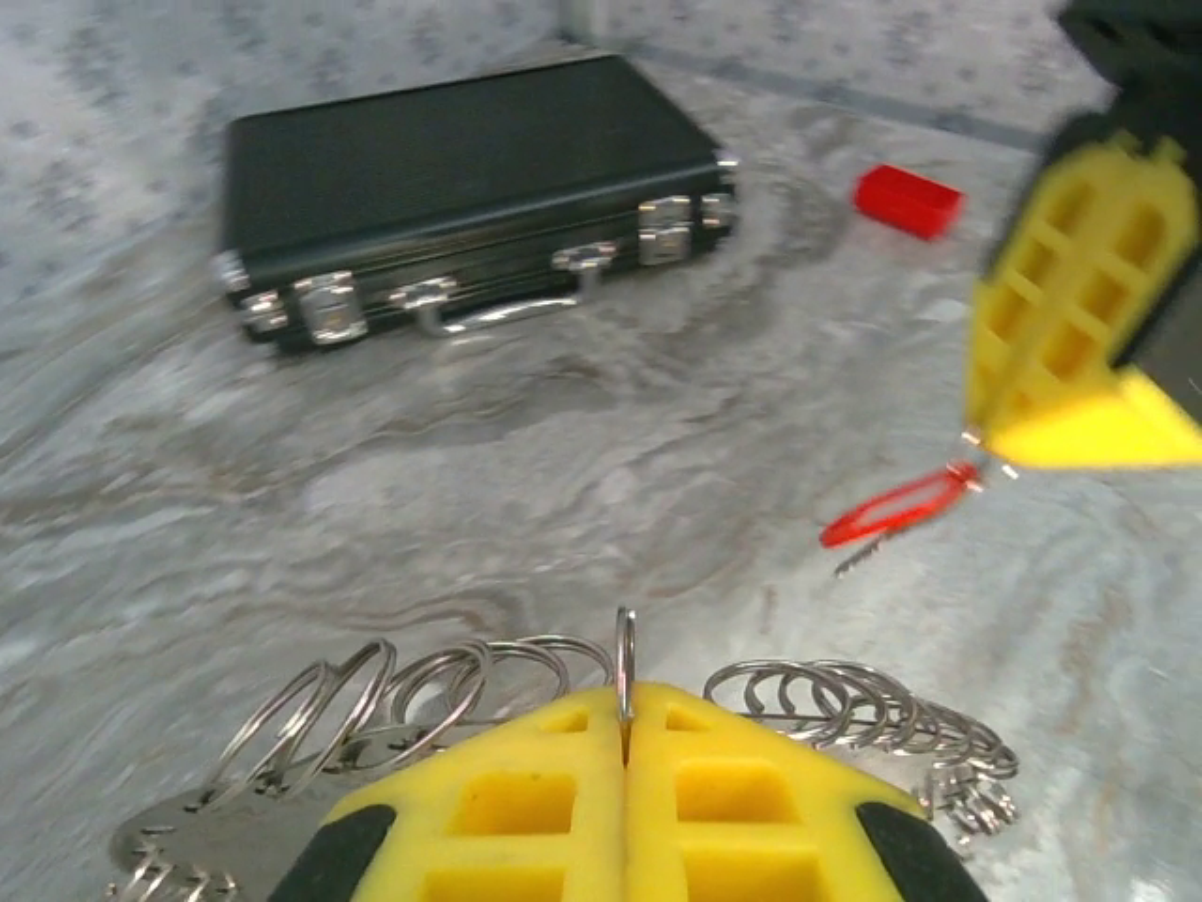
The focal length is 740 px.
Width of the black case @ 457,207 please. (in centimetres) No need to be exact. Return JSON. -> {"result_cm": 29}
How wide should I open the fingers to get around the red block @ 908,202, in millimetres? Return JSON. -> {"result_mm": 37}
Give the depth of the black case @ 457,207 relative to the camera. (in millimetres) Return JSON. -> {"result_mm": 403}
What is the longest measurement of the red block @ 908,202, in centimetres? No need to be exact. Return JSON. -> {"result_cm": 7}
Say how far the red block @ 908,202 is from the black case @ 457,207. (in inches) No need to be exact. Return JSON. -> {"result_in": 11}
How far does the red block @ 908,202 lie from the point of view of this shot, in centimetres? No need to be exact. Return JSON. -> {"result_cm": 48}
